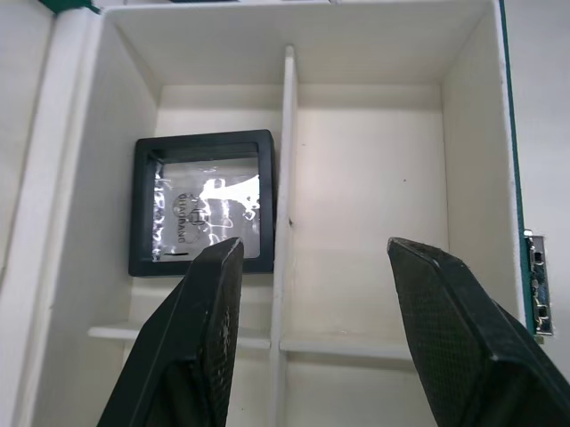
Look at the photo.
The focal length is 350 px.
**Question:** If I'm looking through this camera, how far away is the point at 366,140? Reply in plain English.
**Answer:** The camera is 0.179 meters from the point at 366,140.

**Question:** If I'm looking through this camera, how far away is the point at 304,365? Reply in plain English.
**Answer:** The camera is 0.156 meters from the point at 304,365.

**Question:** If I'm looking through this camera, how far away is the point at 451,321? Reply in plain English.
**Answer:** The camera is 0.065 meters from the point at 451,321.

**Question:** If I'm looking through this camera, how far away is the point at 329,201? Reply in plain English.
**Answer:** The camera is 0.174 meters from the point at 329,201.

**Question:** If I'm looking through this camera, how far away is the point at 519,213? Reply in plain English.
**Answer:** The camera is 0.116 meters from the point at 519,213.

